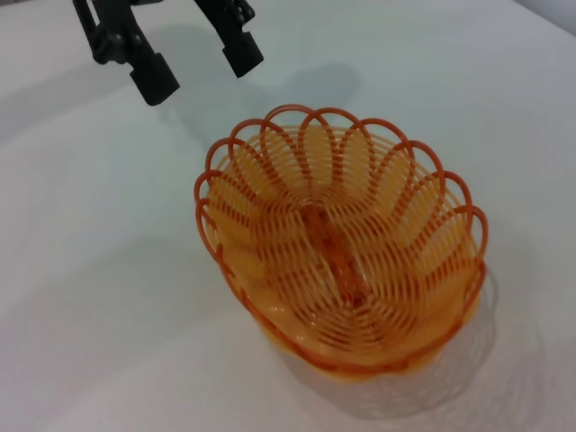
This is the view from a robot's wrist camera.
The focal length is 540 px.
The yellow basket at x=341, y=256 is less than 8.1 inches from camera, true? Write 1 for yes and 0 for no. 0
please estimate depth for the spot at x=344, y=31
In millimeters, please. Close to 545 millimeters.
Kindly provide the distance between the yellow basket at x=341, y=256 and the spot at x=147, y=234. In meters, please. Looks like 0.133 meters.
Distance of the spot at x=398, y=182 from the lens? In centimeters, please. About 31.5 centimeters from the camera.
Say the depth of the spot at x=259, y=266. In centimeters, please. That's 29.7 centimeters.
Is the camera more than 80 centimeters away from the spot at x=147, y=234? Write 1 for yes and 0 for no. 0
